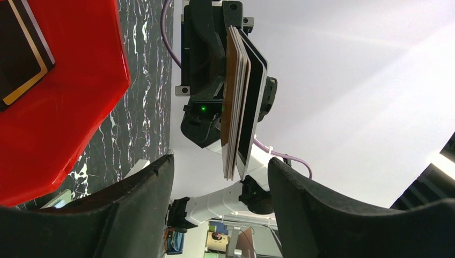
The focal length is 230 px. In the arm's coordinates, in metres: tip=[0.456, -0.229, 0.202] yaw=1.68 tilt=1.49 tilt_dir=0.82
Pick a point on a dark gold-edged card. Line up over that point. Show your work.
Dark gold-edged card: pixel (16, 54)
Where the gripper would land: (219, 158)
Gap right in the picture ≈ 0.052 m (measured parallel to the ground, though from here the point appears left of the landing spot)
Gap up in the picture ≈ -0.056 m (measured parallel to the ground, though from here the point appears above the landing spot)
Picture right, in the arm's axes = (cos(yaw), sin(yaw)) = (cos(1.68), sin(1.68)) = (-0.109, 0.994)
Picture up, in the arm's axes = (-sin(yaw), cos(yaw)) = (-0.994, -0.109)
Move = gap right × picture right + gap up × picture up = 0.052 × (-0.109, 0.994) + (-0.056) × (-0.994, -0.109) = (0.050, 0.058) m
New position = tip + move = (0.456, -0.229) + (0.050, 0.058) = (0.506, -0.171) m
Distance to move = √(0.050² + 0.058²) = 0.077 m
Lined up to begin with (within 0.02 m)? 0.077 ≥ 0.02, so no
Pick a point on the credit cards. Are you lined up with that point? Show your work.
Credit cards: pixel (239, 102)
Where the gripper would land: (219, 158)
Gap right in the picture ≈ 0.038 m
Gap up in the picture ≈ 0.023 m
Picture right, in the arm's axes = (cos(yaw), sin(yaw)) = (cos(1.68), sin(1.68)) = (-0.109, 0.994)
Picture up, in the arm's axes = (-sin(yaw), cos(yaw)) = (-0.994, -0.109)
Move = gap right × picture right + gap up × picture up = 0.038 × (-0.109, 0.994) + 0.023 × (-0.994, -0.109) = (-0.027, 0.035) m
New position = tip + move = (0.456, -0.229) + (-0.027, 0.035) = (0.429, -0.194) m
Distance to move = √((-0.027)² + 0.035²) = 0.044 m
Lined up (within 0.02 m)? 0.044 ≥ 0.02, so no
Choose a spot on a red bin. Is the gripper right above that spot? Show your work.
Red bin: pixel (54, 97)
Where the gripper would land: (219, 158)
Gap right in the picture ≈ 0.019 m (measured parallel to the ground, though from here the point appears left of the landing spot)
Gap up in the picture ≈ -0.071 m (measured parallel to the ground, though from here the point appears above the landing spot)
Picture right, in the arm's axes = (cos(yaw), sin(yaw)) = (cos(1.68), sin(1.68)) = (-0.109, 0.994)
Picture up, in the arm's axes = (-sin(yaw), cos(yaw)) = (-0.994, -0.109)
Move = gap right × picture right + gap up × picture up = 0.019 × (-0.109, 0.994) + (-0.071) × (-0.994, -0.109) = (0.069, 0.027) m
New position = tip + move = (0.456, -0.229) + (0.069, 0.027) = (0.525, -0.202) m
Distance to move = √(0.069² + 0.027²) = 0.074 m
Lined up (within 0.02 m)? 0.074 ≥ 0.02, so no
